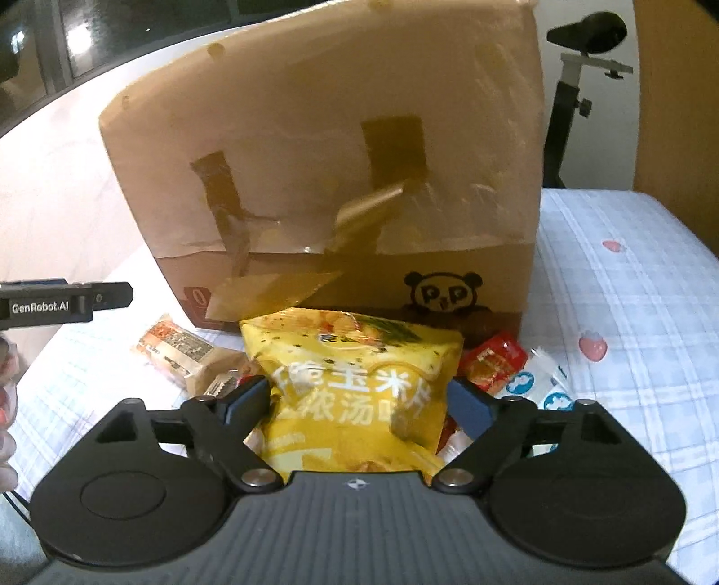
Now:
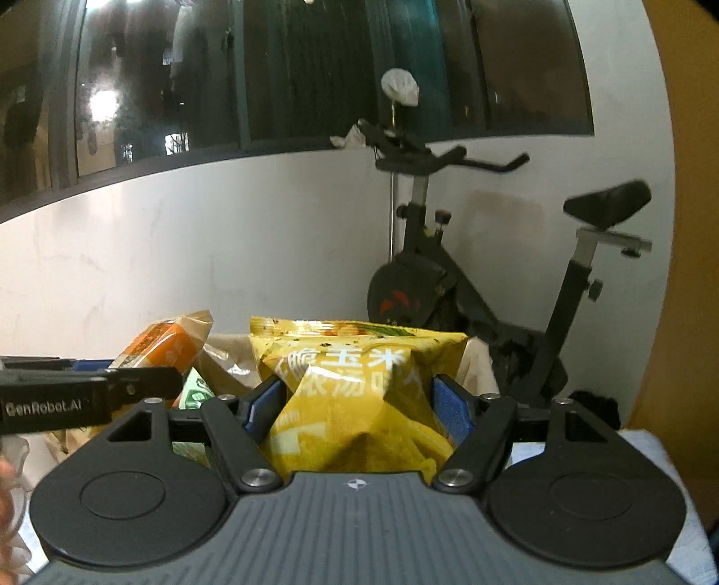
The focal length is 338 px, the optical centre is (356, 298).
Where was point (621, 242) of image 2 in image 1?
[603, 65]
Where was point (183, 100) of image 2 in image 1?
out of view
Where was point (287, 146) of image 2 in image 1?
[276, 14]
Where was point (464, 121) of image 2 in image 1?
out of view
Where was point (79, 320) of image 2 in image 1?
[88, 198]
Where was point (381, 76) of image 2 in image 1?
out of view
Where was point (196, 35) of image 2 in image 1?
out of view
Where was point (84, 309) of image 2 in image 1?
[92, 186]
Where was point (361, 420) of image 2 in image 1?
moved
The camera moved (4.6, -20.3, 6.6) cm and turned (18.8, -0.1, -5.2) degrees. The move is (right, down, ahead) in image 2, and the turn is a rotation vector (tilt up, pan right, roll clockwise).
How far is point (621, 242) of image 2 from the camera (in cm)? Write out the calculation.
Same point in image 1: (603, 65)
Lens distortion: too large to triangulate
Depth ≈ 61.0 cm
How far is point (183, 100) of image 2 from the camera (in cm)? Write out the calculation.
Same point in image 1: out of view, so can't triangulate
Depth ≈ 104.9 cm
